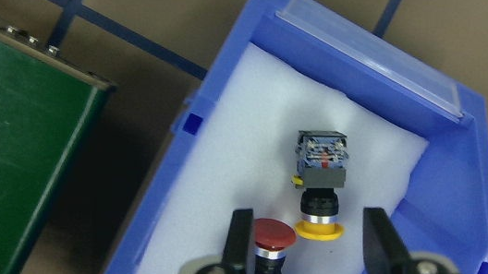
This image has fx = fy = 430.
- lateral move to align with the red button: Left: 1.5 cm.
- fingertip plane to the red button: 15.9 cm.
- wrist image vertical delta from the gripper's centerline to the red button: Down: 8.0 cm.
